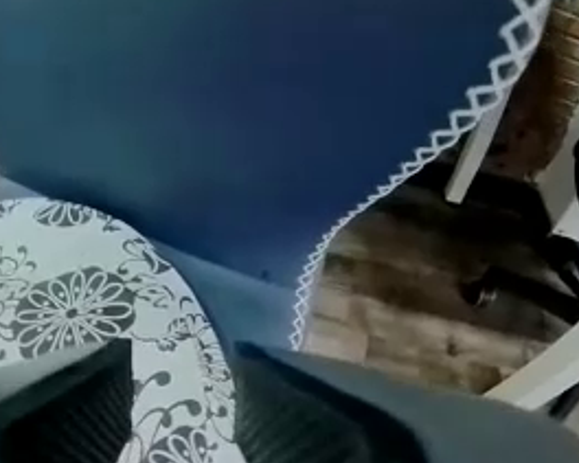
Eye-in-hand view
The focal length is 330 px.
Assess if the spot at (292, 308) is at a larger distance from the camera than the spot at (58, 240).
A) No
B) Yes
=> B) Yes
camera to the spot at (33, 246) distance pls
A) 0.214 m
B) 0.383 m
=> A) 0.214 m
Quick one: depth of the spot at (38, 172)?
A) 0.244 m
B) 0.501 m
=> A) 0.244 m
What's the camera's distance to the spot at (233, 308)?
A) 0.196 m
B) 0.275 m
C) 0.388 m
=> B) 0.275 m
